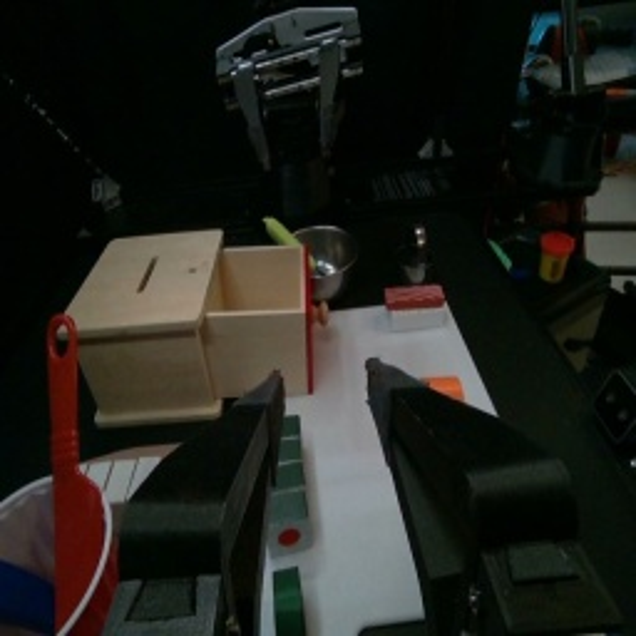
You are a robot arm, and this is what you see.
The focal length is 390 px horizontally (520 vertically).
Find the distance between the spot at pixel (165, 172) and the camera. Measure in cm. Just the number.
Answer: 85.7
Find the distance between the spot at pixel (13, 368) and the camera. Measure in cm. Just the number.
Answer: 50.7
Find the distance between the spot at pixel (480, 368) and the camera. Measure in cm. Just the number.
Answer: 45.1
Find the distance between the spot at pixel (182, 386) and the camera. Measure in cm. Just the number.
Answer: 42.0
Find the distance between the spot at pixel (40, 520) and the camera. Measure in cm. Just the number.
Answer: 26.8
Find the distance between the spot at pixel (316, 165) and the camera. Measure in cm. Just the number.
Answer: 67.8
